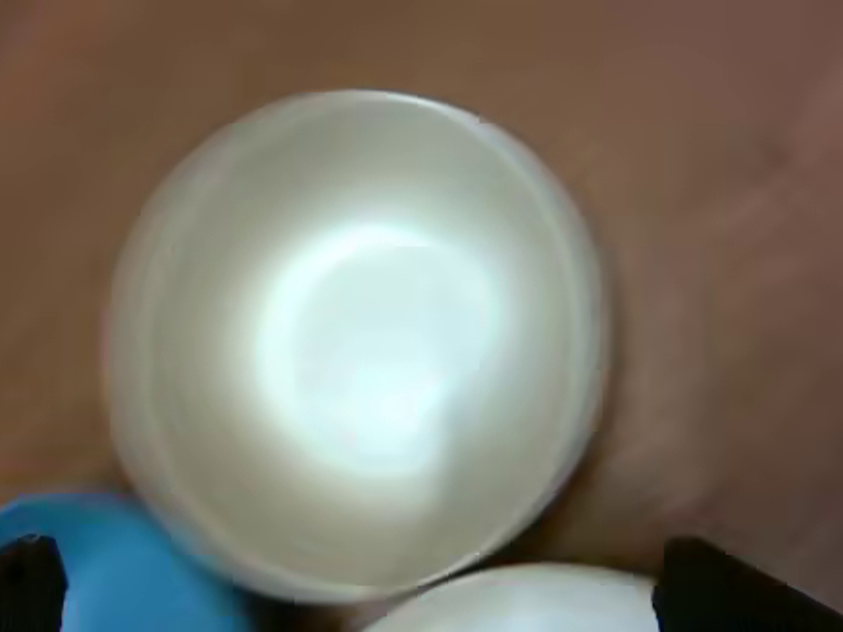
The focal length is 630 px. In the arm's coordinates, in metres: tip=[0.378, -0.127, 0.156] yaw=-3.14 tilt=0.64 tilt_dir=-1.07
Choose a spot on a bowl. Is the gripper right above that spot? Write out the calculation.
Bowl: at (353, 365)
Spot straight below the gripper: (488, 481)
Offset right in the image: about -0.058 m
Offset up in the image: about 0.048 m
Image right, in the arm's axes = (cos(yaw), sin(yaw)) = (cos(-3.14), sin(-3.14)) = (-1.000, -0.002)
Image up, in the arm's axes = (-sin(yaw), cos(yaw)) = (0.002, -1.000)
Move = offset right * image right + offset up * image up = -0.058 * (-1.000, -0.002) + 0.048 * (0.002, -1.000) = (0.058, -0.048) m
Target = tip + move = (0.378, -0.127) + (0.058, -0.048) = (0.436, -0.175) m
Distance to move = sqrt(0.058^2 + (-0.048)^2) = 0.075 m
Lined up (within 0.02 m)? 0.075 >= 0.02, so no
